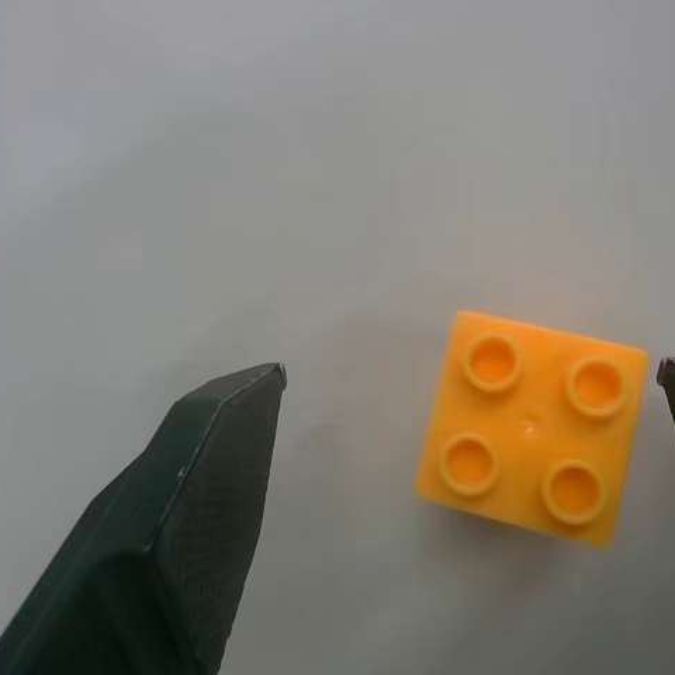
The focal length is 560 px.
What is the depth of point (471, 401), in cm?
9.9
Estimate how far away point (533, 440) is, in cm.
9.5
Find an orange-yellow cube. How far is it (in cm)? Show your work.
Pixel: (539, 404)
Edge pixels: (434, 406), (629, 449)
Apparent size = √((629 − 434)² + (449 − 406)²) = 200 px
True size ≈ 3.4 cm
Distance = focal length × true size / apparent size = 560 × 3.4 / 200 = 9.5 cm
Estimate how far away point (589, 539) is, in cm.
9.3
